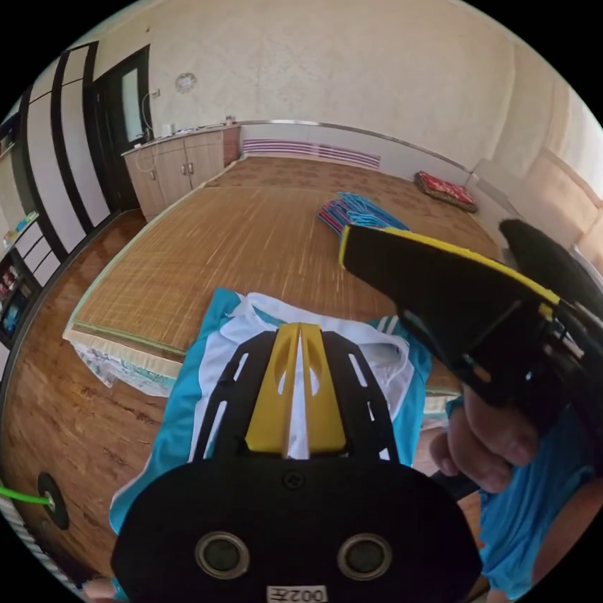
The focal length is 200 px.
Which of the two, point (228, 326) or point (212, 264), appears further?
point (212, 264)

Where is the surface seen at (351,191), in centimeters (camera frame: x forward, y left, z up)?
(107.0, -29.3, 65.1)

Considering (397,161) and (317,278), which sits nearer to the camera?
(317,278)

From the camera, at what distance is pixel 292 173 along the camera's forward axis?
4.022 feet

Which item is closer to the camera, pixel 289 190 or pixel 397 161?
pixel 289 190

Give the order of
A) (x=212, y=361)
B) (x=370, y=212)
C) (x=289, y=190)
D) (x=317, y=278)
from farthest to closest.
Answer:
(x=289, y=190) > (x=370, y=212) > (x=317, y=278) > (x=212, y=361)

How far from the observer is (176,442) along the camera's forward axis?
0.222 meters

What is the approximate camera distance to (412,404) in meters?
0.311

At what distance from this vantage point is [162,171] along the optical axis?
1.362m

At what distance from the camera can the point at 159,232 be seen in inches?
26.59

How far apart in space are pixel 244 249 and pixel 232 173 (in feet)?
3.291

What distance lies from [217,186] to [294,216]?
0.641 m

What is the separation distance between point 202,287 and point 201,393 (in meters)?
0.286

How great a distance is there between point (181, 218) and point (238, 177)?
60.7cm

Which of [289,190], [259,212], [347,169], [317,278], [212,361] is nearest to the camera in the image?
[212,361]

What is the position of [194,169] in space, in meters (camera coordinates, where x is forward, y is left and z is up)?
(1.384, 0.912, 1.161)

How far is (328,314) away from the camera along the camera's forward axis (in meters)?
0.459

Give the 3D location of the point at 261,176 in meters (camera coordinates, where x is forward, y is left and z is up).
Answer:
(1.148, 0.256, 0.809)

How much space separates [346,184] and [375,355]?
3.855 ft

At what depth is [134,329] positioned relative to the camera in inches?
14.90

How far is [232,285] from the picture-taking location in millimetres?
498

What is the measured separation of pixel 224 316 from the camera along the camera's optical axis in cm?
38.0

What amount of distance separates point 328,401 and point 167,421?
1.097 feet
